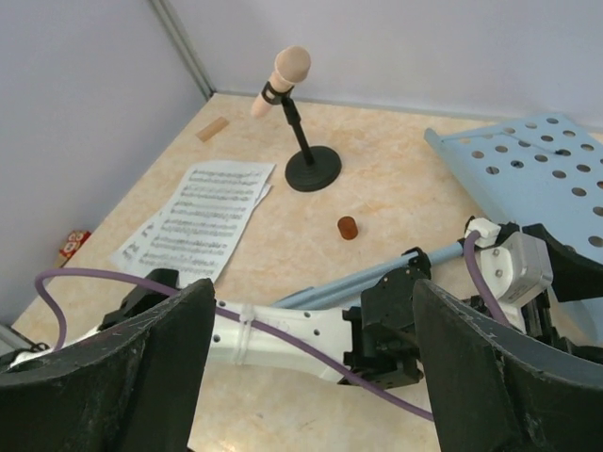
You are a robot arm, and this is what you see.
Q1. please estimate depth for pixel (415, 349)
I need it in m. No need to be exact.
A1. 0.38 m.

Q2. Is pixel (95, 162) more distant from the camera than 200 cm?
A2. No.

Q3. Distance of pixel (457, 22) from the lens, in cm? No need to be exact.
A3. 67 cm.

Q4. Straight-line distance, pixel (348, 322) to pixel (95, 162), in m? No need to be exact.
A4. 0.77 m.

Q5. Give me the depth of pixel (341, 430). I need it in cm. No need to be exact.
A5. 51 cm.

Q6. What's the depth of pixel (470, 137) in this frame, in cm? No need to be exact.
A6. 68 cm.

